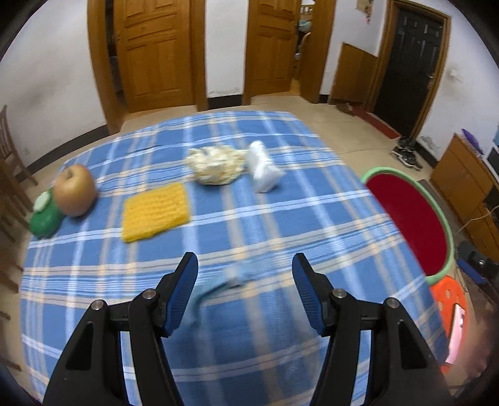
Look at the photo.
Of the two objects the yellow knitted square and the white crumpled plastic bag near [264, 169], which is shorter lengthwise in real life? The white crumpled plastic bag.
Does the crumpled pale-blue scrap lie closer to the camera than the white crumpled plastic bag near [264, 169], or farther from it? Closer.
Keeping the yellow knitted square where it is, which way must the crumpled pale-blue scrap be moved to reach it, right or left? Left.
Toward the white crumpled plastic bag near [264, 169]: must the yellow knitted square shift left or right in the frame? Right.
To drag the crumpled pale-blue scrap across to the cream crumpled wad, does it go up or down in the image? Up.
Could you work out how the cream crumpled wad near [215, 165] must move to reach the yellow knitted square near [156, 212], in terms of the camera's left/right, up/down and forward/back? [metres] Left by 0.063 m, down by 0.051 m and back by 0.015 m.
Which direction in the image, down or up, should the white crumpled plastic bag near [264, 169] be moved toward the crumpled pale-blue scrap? Down.
